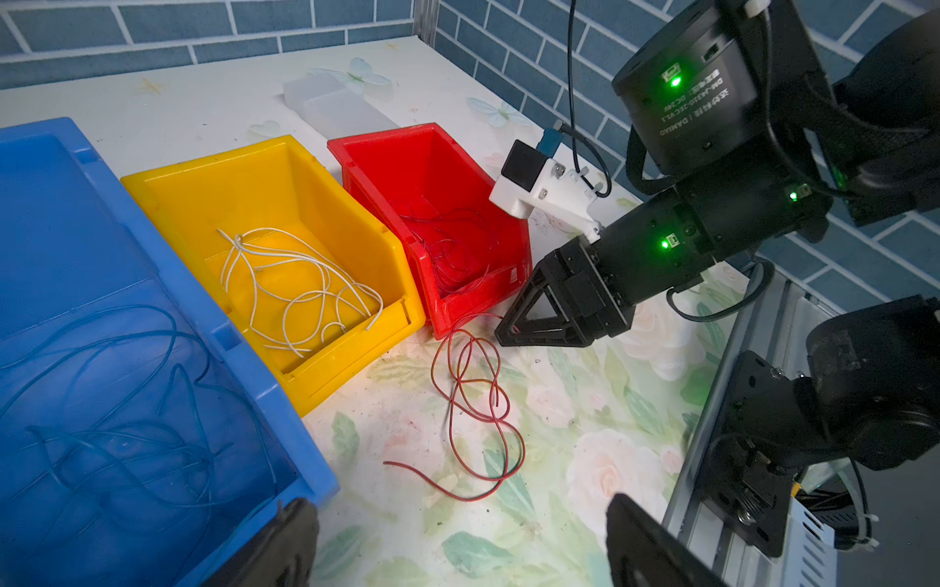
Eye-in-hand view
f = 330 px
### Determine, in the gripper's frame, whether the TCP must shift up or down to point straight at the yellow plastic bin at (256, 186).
In gripper coordinates, pointing straight at the yellow plastic bin at (256, 186) requires the gripper to move up.

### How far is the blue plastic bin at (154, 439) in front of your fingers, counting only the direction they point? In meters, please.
0.089 meters ahead.

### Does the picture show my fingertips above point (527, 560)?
Yes.

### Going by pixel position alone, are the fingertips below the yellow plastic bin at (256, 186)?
Yes.

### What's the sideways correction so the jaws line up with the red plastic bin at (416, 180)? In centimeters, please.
Probably 4.7 centimeters left.

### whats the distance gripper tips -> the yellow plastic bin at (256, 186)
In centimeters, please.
My estimate: 28.1 centimeters.

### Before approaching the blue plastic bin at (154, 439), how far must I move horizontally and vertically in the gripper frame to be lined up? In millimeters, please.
To line the gripper up with the blue plastic bin at (154, 439) in its own frame, it should move 191 millimeters left and 70 millimeters down.

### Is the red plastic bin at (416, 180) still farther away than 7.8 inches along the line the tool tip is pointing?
yes

